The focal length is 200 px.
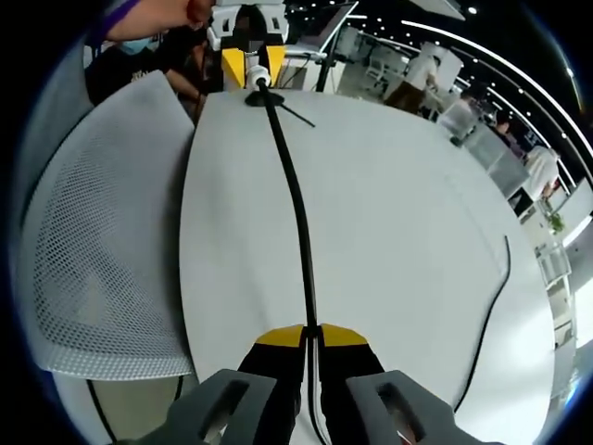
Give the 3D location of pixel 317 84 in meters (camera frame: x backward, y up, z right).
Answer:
(-0.648, 0.603, 0.050)

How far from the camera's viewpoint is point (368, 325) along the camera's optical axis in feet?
0.604

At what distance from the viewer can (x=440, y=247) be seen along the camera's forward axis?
270 millimetres

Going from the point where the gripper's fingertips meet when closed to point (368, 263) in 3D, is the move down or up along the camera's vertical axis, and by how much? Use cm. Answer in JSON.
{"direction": "up", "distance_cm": 2.2}

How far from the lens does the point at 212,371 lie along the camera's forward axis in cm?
13.0

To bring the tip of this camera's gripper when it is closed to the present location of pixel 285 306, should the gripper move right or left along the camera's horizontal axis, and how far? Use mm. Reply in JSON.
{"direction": "left", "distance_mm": 23}

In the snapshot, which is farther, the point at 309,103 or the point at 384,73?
the point at 384,73

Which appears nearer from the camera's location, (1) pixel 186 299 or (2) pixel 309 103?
(1) pixel 186 299

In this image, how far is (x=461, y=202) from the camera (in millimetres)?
373

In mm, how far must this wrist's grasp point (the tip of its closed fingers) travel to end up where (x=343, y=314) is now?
75

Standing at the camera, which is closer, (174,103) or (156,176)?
(156,176)

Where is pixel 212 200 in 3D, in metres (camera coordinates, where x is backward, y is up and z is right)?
(-0.233, 0.039, -0.119)

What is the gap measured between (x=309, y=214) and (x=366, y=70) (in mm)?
5163

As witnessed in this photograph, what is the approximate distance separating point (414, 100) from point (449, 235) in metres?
3.695

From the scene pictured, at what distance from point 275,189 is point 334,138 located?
8.00 inches

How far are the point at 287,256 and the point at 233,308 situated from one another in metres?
0.080

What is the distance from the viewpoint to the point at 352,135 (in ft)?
1.322

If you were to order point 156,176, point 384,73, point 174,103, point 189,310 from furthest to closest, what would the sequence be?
point 384,73, point 174,103, point 156,176, point 189,310

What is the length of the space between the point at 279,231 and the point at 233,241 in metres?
0.054

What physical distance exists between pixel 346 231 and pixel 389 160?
0.239 meters

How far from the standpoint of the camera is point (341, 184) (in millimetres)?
296

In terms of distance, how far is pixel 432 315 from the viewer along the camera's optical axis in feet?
0.660

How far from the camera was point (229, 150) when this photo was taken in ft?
0.963

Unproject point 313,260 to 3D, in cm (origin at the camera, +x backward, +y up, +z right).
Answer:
(-21.5, -3.3, 0.9)

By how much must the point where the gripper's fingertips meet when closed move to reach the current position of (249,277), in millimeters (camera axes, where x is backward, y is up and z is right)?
(-65, 15, -60)

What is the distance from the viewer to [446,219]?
316mm

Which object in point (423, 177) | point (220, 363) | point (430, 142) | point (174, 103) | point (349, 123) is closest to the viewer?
point (220, 363)
